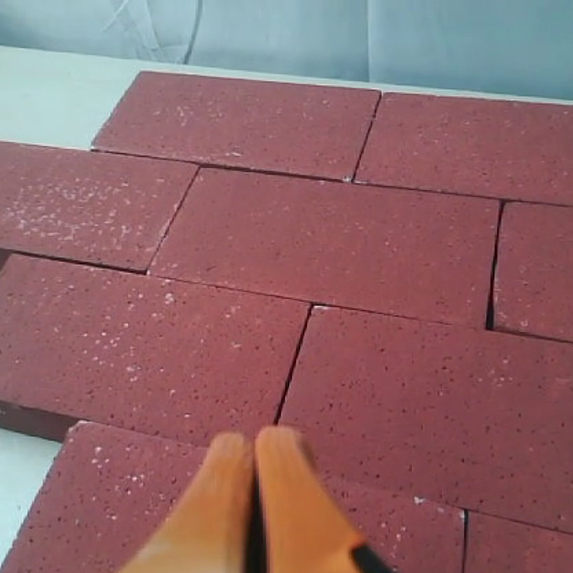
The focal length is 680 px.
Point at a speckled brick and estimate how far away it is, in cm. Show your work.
Pixel: (255, 124)
Edges: (113, 113), (365, 135)
Size in the image = √((365 - 113)² + (135 - 113)²) = 253 px
Real size ≈ 23.1 cm
Depth = focal length · real size / size in the image = 680 · 23.1 / 253 = 62.1 cm
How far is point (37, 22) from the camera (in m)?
0.814
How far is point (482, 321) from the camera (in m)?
0.433
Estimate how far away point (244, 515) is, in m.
0.090
